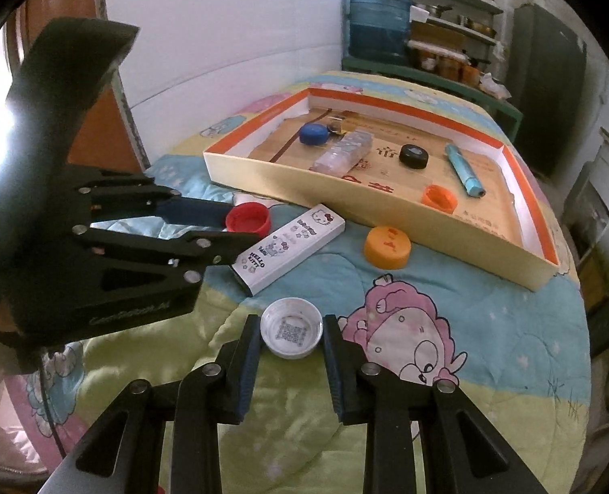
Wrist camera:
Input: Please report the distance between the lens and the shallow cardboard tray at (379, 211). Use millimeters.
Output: It's 158 millimeters away.
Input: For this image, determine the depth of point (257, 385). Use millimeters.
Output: Around 106 millimeters.
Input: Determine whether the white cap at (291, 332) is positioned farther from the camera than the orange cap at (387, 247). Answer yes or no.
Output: No
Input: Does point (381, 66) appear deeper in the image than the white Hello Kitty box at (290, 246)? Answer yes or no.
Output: Yes
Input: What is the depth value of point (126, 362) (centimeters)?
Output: Around 10.6 centimeters.
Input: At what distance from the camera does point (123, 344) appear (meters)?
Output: Point (123, 344) sits about 0.113 meters away.
